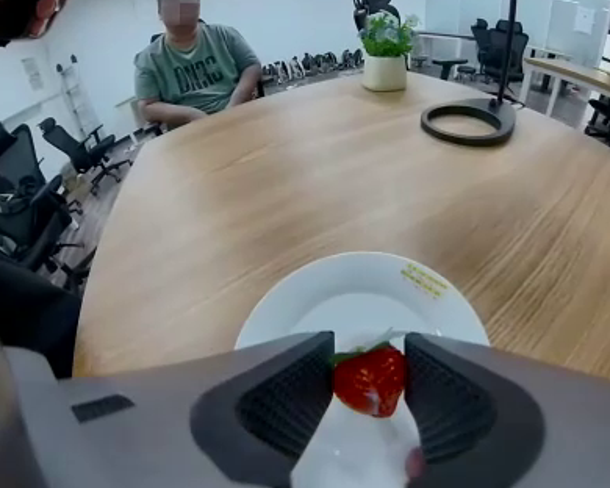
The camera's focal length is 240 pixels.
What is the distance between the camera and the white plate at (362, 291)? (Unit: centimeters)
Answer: Roughly 15.4 centimeters.
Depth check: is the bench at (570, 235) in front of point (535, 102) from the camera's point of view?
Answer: Yep.
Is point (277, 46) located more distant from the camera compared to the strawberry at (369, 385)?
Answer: Yep.
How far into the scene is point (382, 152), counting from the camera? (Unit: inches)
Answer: Roughly 10.9 inches.
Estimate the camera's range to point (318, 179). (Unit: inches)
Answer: Roughly 10.5 inches.
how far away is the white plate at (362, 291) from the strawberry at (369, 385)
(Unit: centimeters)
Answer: Roughly 6.5 centimeters.
